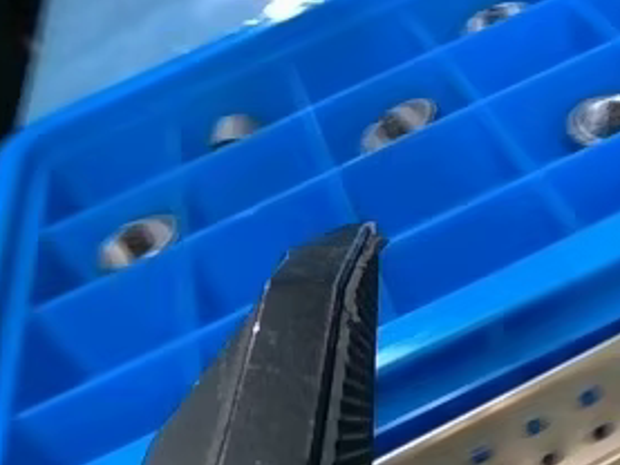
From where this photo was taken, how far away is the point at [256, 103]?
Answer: 37.6 centimetres.
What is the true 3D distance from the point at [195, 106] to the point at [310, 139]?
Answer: 6.7 centimetres.
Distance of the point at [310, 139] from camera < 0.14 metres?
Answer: No.
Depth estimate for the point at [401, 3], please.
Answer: 36.9 centimetres.
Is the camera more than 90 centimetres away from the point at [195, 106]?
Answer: No.
